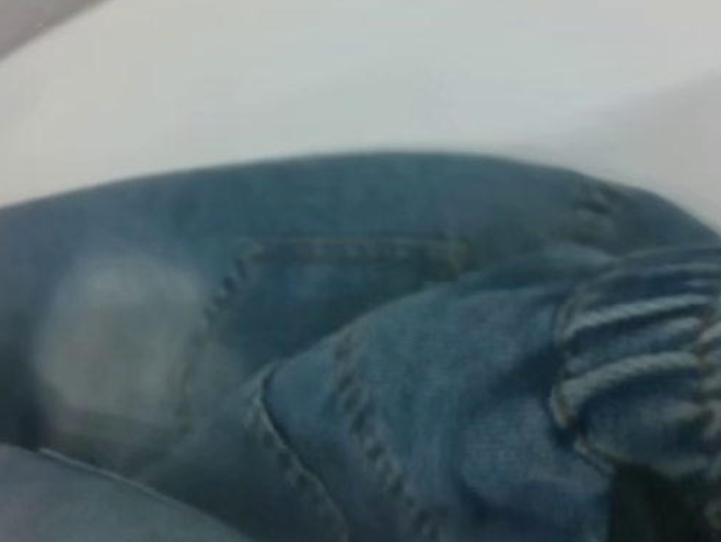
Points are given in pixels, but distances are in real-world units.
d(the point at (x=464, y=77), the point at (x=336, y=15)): 7 centimeters
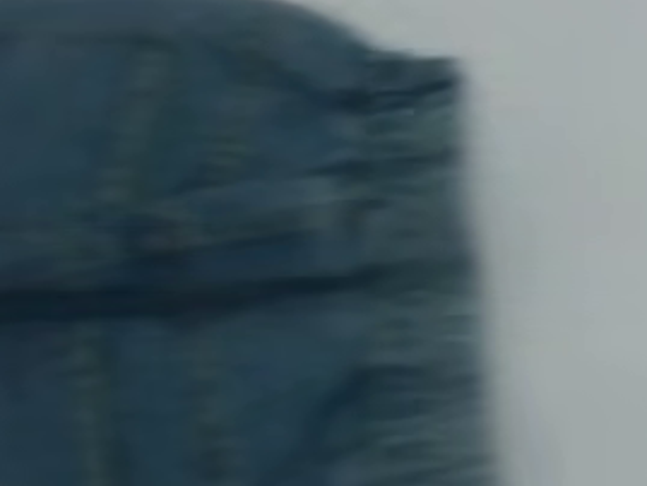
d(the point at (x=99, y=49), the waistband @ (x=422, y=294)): 18 centimeters
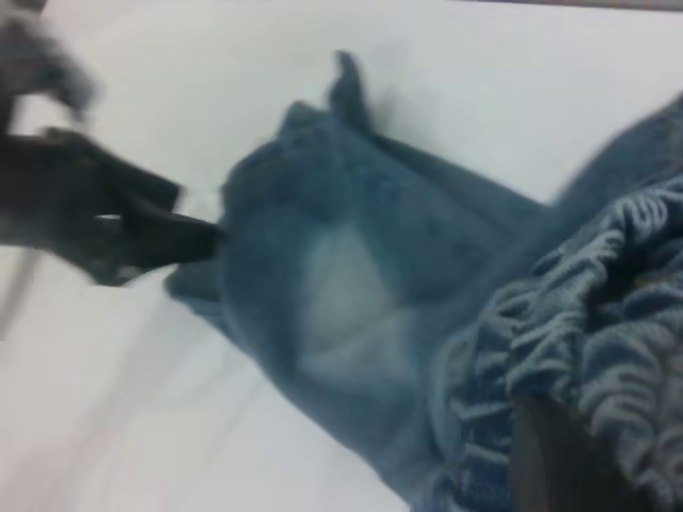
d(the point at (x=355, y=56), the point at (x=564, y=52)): 16 centimeters
